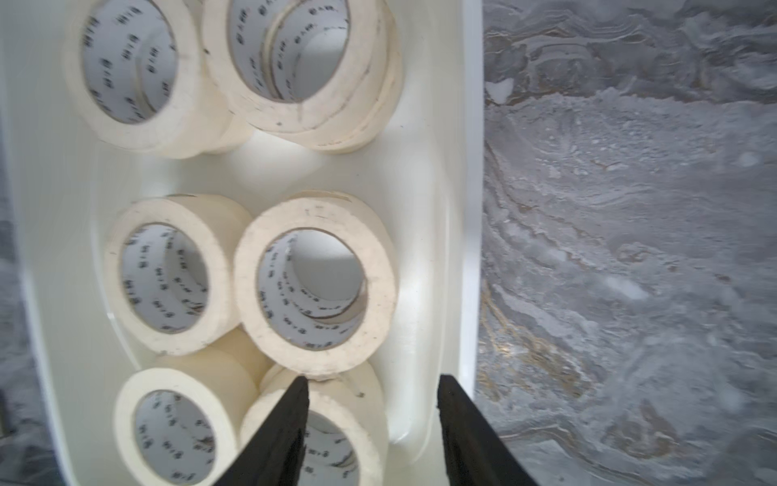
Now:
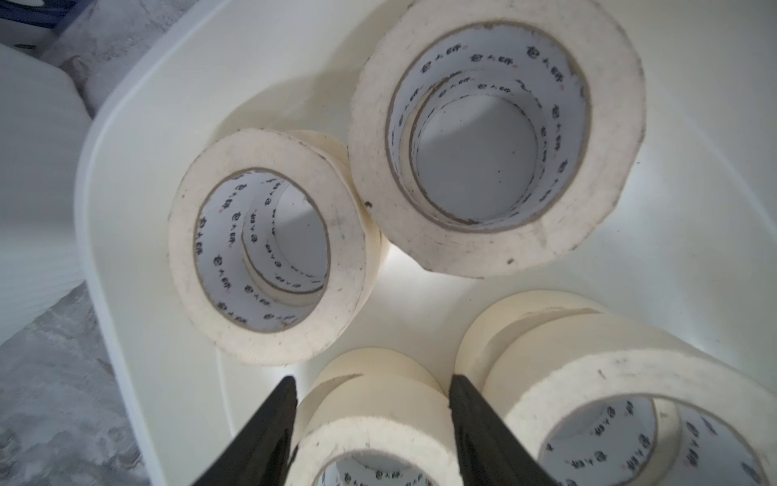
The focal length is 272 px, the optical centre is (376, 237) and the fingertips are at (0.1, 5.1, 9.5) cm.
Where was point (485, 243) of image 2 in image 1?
[268, 106]
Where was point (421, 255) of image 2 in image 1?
[231, 100]
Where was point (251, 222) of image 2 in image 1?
[151, 54]
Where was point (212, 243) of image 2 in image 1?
[104, 47]
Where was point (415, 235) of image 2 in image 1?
[230, 85]
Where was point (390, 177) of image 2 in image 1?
[224, 37]
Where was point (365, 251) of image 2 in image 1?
[196, 85]
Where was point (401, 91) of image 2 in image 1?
out of view
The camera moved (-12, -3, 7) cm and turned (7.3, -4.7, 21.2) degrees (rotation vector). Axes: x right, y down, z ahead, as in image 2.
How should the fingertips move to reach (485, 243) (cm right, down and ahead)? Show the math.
Same point in image 1: (268, 106)
Lens distortion: small
Without the rotation = (268, 106) rotated by (-7.3, 4.7, -21.2) degrees = (266, 189)
Disparity in x = 266 - 485 = -219 px
Pixels from centre = 266 - 376 = -110 px
Depth = (focal length · move right - pixels from centre · move ahead) / disparity = (272 · (-12) - (-110) · 7) / (-219) = (-3264 - (-770)) / (-219) = -2494 / (-219) = 11.4 cm
Right of the camera = (x - centre x) · depth / focal length = (485 - 376) · 11.4 / 272 = 4.6 cm
Down from the camera = (y - centre y) · depth / focal length = (243 - 237) · 11.4 / 272 = 0.3 cm
From the fingertips = (right, down, depth) - fingertips = (4.6, 0.3, 11.4) - (0.1, 5.1, 9.5) = (4.5, -4.8, 1.9) cm
Between the fingers? no
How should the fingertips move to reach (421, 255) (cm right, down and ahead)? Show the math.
Same point in image 1: (231, 100)
Lens distortion: small
Without the rotation = (231, 100) rotated by (-7.3, 4.7, -21.2) degrees = (233, 197)
Disparity in x = 233 - 421 = -188 px
Pixels from centre = 233 - 376 = -143 px
Depth = (focal length · move right - pixels from centre · move ahead) / disparity = (272 · (-12) - (-143) · 7) / (-188) = (-3264 - (-1001)) / (-188) = -2263 / (-188) = 12.0 cm
Right of the camera = (x - centre x) · depth / focal length = (421 - 376) · 12.0 / 272 = 2.0 cm
Down from the camera = (y - centre y) · depth / focal length = (255 - 237) · 12.0 / 272 = 0.8 cm
From the fingertips = (right, down, depth) - fingertips = (2.0, 0.8, 12.0) - (0.1, 5.1, 9.5) = (1.9, -4.3, 2.5) cm
Between the fingers? no
